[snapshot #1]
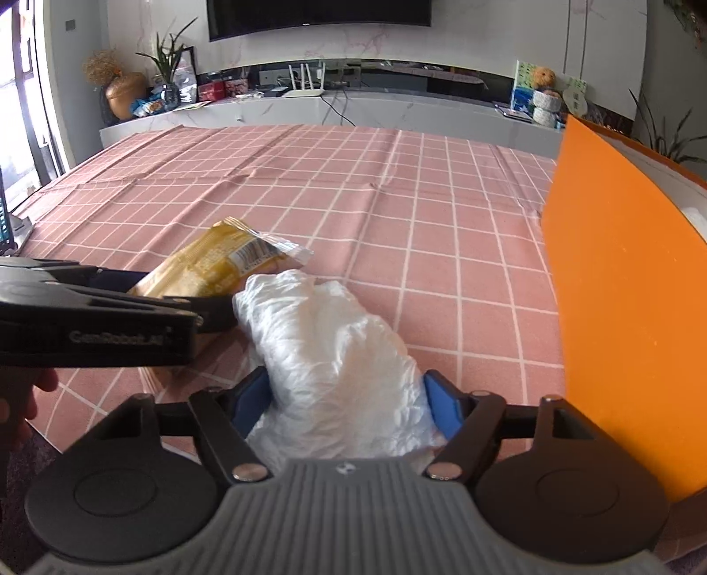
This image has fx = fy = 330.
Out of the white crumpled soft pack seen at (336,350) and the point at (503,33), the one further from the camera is the point at (503,33).
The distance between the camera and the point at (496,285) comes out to 0.22 m.
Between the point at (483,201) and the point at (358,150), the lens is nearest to the point at (483,201).
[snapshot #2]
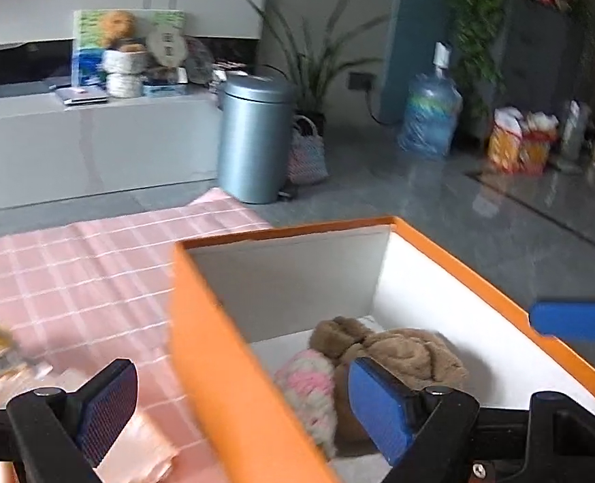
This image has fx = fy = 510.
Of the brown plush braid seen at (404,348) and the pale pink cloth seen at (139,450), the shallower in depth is the pale pink cloth.
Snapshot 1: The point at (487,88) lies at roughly 1.31 m from the camera.
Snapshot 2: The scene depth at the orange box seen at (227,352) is 0.28 m.
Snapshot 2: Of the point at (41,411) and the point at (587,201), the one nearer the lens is the point at (41,411).
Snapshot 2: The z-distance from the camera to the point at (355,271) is 0.46 m.
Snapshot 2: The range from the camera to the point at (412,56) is 2.45 m.
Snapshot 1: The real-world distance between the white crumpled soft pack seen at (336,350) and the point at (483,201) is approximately 0.26 m.
